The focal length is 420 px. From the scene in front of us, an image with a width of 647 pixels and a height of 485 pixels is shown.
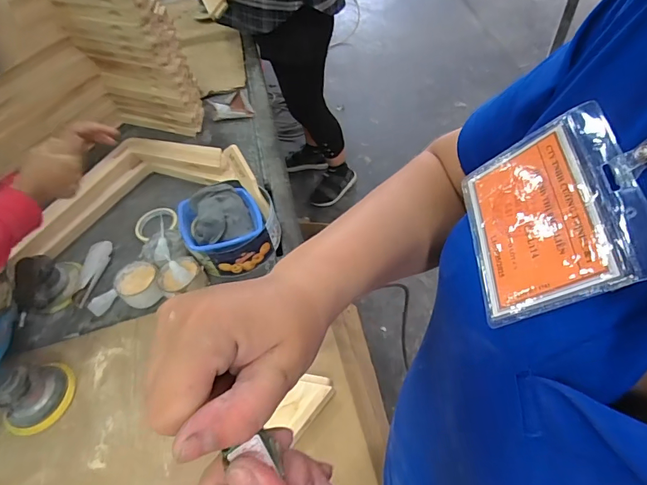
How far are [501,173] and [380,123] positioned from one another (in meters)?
1.988

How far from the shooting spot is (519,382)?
19.8 cm

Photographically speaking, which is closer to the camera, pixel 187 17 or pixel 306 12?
pixel 306 12

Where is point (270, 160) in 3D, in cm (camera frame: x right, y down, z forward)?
(-13.1, -20.7, 103.7)

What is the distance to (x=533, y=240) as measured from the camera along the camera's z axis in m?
0.210

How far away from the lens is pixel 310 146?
192.3cm

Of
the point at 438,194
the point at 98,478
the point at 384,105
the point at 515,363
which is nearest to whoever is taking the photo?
the point at 515,363

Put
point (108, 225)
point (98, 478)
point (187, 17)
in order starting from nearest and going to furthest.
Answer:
point (98, 478)
point (108, 225)
point (187, 17)

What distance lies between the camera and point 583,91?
0.214m

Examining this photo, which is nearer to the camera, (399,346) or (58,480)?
(58,480)

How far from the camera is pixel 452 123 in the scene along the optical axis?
2.160 meters

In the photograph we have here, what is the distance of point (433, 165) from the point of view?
35.9cm

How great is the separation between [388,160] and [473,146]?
174.3 centimetres

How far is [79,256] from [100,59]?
0.494 metres

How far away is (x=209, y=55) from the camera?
1.320m

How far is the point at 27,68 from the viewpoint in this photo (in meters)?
0.900

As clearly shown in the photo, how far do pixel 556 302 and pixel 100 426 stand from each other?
739 millimetres

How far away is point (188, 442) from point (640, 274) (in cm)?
18.8

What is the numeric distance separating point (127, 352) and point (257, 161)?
525 millimetres

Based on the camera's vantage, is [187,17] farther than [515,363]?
Yes

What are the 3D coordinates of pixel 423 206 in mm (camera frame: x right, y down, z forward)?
(81, -30, 332)

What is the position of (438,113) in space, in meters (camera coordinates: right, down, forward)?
(0.621, -0.693, 2.180)

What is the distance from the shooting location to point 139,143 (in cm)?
104.9
